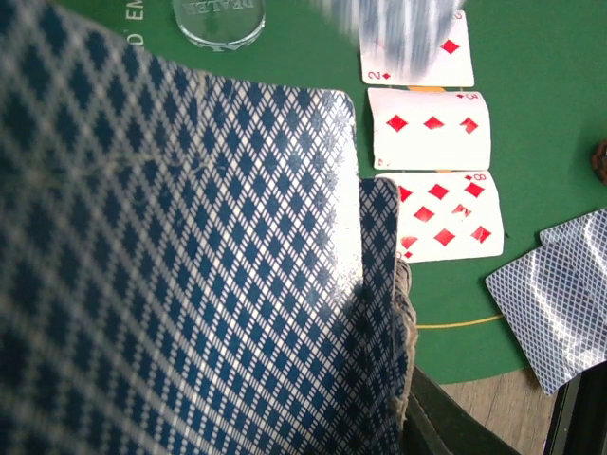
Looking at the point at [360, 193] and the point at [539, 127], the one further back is the point at [539, 127].
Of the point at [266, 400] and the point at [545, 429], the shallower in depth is the point at [266, 400].
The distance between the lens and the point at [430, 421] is 56 mm.
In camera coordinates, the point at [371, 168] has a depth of 249 mm.
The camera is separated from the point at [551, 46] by 286 mm.
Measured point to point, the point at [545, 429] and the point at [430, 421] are 251 mm apart.
